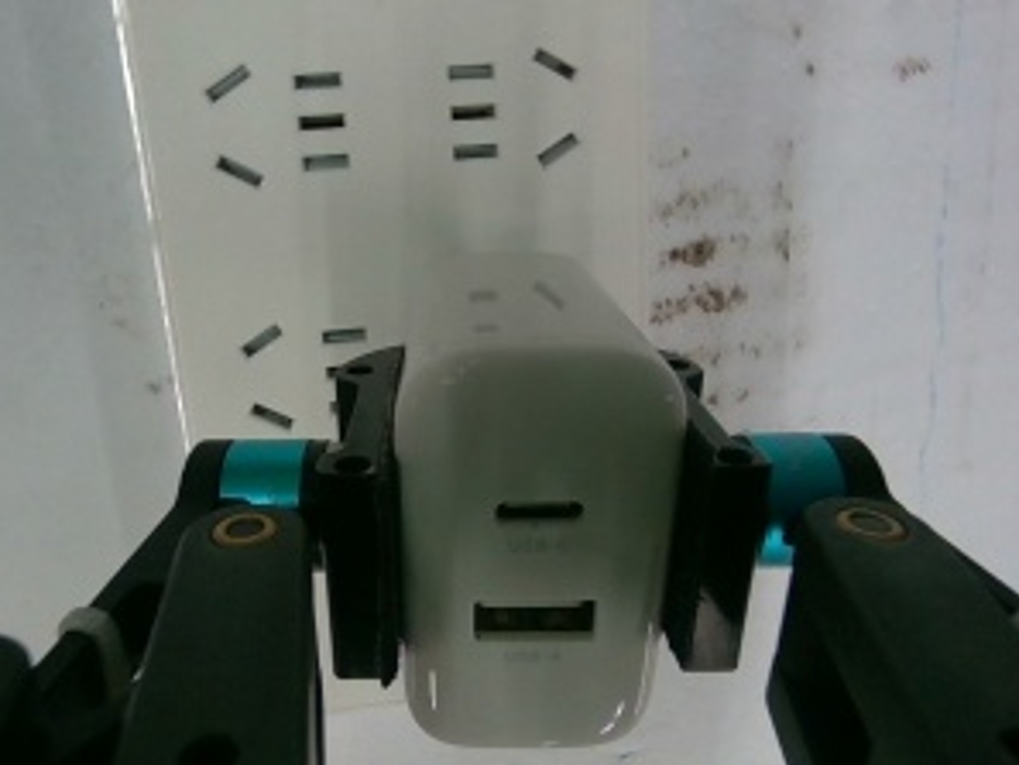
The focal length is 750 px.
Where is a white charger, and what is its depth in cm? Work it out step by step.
Position in the image: (543, 406)
Edge pixels: (403, 500), (674, 500)
Size in pixels = 674 - 403 = 271 px
Physical size ≈ 3.1 cm
Distance from the camera = focal length · physical size / size in pixels = 750 · 3.1 / 271 = 8.6 cm
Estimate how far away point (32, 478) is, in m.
0.158
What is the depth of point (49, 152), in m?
0.143
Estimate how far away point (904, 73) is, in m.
0.157
